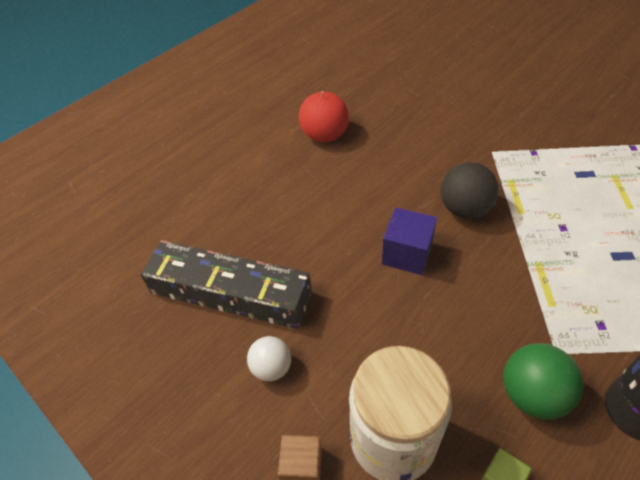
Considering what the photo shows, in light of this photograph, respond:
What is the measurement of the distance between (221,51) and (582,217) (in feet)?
2.052

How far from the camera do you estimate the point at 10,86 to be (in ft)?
6.332

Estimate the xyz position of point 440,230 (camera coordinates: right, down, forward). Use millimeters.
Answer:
(145, -11, 635)

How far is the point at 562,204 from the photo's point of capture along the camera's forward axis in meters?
0.650

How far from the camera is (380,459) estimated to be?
415 millimetres

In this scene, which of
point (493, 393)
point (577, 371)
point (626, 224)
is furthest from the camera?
point (626, 224)

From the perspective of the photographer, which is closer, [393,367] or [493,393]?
[393,367]

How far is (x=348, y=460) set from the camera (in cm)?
47.7

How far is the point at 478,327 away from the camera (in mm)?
552

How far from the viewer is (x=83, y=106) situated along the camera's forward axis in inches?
32.50

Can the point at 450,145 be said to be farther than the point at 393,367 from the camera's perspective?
Yes

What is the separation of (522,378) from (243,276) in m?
0.288

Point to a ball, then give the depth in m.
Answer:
(469, 190), 0.595 m

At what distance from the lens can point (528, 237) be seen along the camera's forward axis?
62.1 cm

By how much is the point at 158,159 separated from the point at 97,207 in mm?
108

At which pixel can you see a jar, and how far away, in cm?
(398, 412), 38.3 cm

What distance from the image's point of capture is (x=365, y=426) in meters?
0.395

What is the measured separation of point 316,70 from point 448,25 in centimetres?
25.5

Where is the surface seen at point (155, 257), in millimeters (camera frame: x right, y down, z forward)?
(-181, 19, 582)
